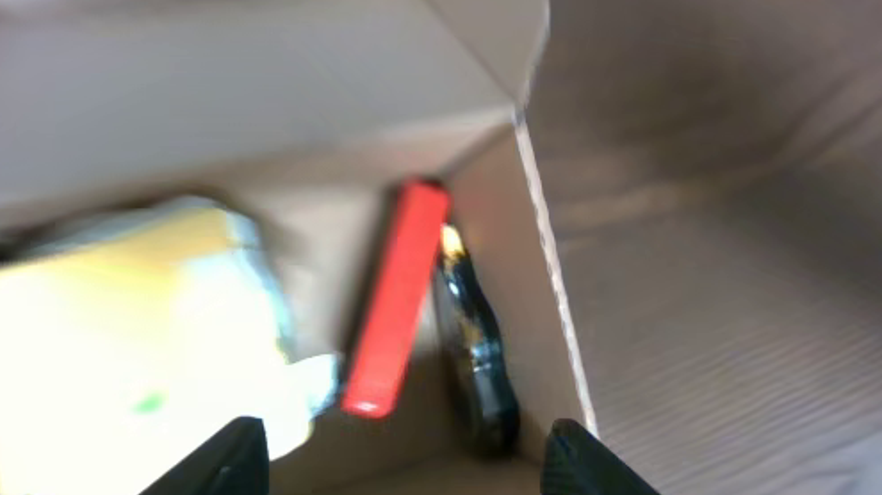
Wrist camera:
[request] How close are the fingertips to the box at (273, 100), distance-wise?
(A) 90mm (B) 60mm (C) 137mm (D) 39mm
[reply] C
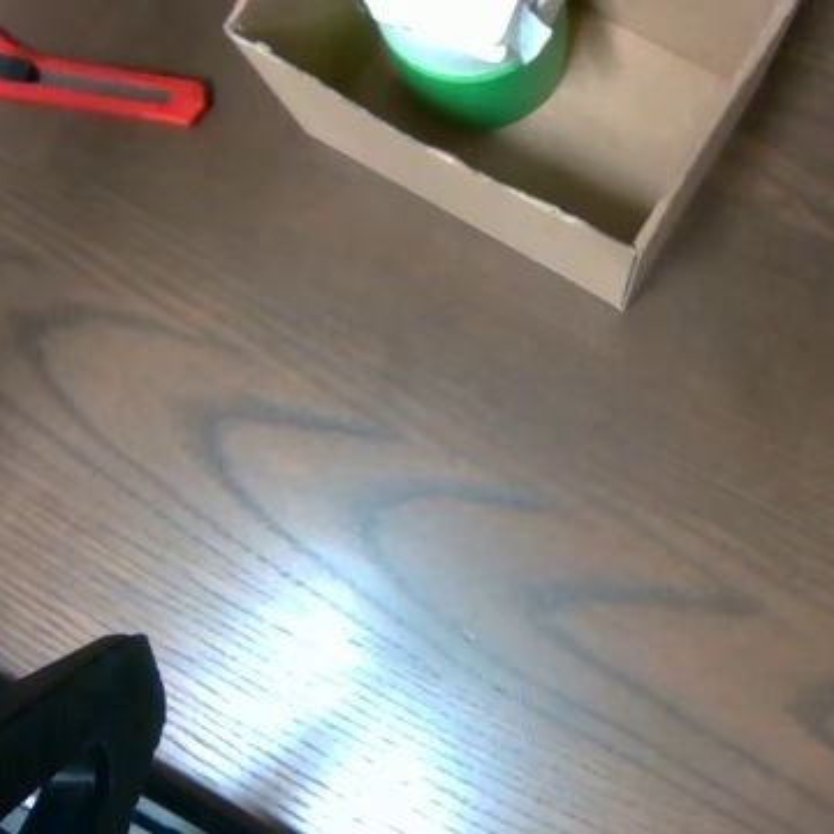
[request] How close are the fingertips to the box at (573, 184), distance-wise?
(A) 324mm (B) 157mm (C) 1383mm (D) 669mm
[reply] A
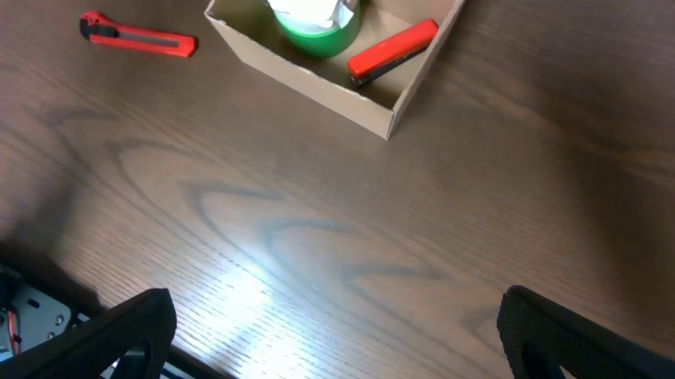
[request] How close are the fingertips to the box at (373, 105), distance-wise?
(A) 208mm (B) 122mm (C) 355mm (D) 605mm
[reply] A
